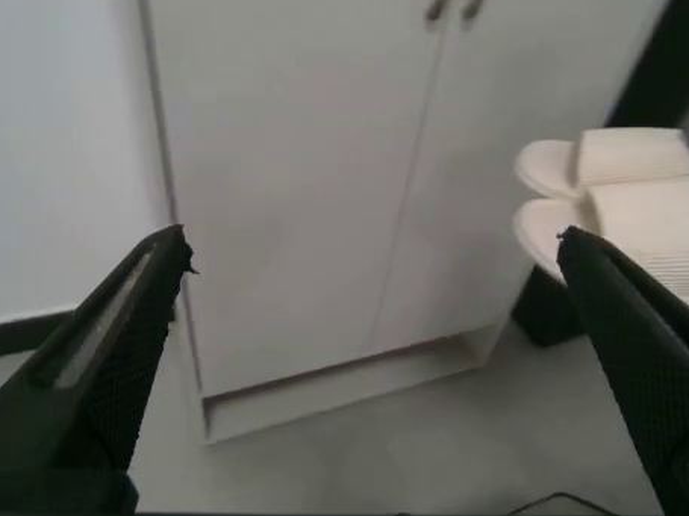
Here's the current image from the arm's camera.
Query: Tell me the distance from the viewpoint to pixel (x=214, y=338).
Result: 45.6 cm
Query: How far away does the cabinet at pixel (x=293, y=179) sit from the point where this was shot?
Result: 37.8 cm
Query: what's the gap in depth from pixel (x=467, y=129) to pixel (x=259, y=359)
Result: 8.2 cm
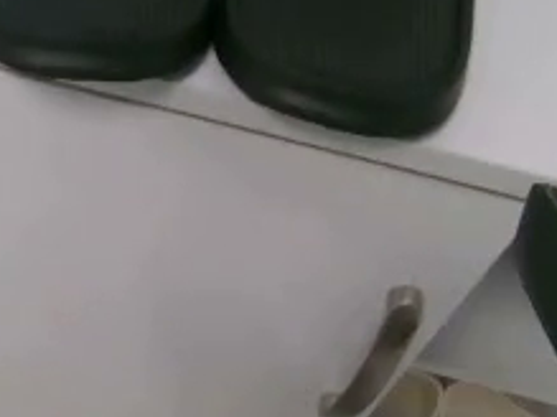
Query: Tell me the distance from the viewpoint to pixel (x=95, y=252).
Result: 29.9 cm
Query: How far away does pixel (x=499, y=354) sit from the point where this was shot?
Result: 41.4 cm
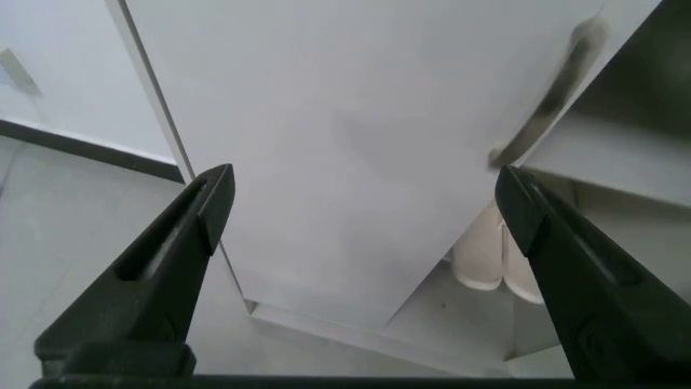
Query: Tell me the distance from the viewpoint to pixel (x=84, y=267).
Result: 68.0 cm
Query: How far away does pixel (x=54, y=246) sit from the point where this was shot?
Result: 69.8 cm
